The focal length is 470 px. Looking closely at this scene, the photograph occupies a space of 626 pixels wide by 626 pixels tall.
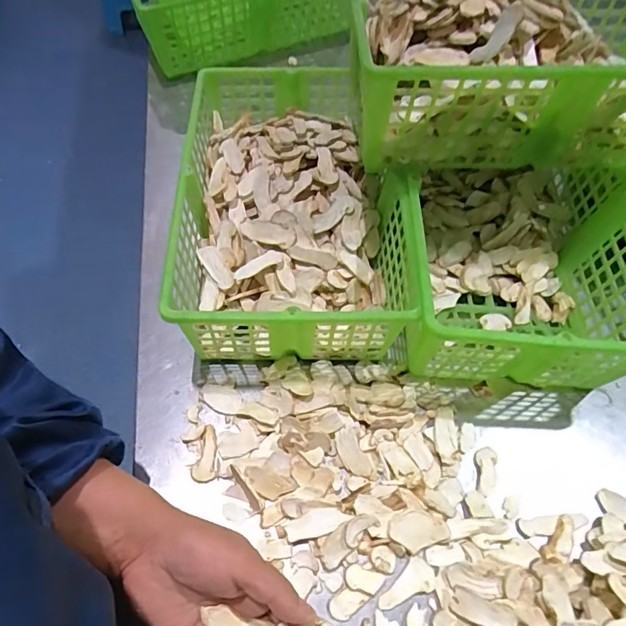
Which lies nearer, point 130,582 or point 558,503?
point 130,582

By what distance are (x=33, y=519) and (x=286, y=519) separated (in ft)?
0.707

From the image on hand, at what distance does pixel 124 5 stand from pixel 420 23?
211.7 centimetres

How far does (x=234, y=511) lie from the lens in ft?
1.239

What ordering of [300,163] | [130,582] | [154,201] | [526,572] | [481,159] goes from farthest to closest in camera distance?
[154,201] → [300,163] → [481,159] → [526,572] → [130,582]

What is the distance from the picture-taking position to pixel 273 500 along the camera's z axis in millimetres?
386

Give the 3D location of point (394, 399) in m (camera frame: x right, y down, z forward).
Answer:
(0.073, 0.080, 0.427)

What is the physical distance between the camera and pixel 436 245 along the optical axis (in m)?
0.529

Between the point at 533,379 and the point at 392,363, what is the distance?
0.427 ft

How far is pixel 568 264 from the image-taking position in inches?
20.93

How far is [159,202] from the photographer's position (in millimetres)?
590

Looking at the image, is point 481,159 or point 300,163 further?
point 300,163

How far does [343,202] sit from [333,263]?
0.072 metres

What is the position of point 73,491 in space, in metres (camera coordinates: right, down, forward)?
(-0.166, 0.124, 0.305)

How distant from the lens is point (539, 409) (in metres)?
0.451

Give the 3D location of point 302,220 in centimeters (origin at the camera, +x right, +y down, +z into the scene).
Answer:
(-1.2, -9.2, 48.1)

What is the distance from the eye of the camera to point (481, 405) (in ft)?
1.484

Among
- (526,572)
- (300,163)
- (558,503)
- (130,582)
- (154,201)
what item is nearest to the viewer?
(130,582)

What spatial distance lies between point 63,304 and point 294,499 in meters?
1.724

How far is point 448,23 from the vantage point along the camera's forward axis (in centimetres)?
41.6

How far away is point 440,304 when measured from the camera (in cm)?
48.7

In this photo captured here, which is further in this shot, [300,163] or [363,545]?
[300,163]

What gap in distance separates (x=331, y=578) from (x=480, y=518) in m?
0.132
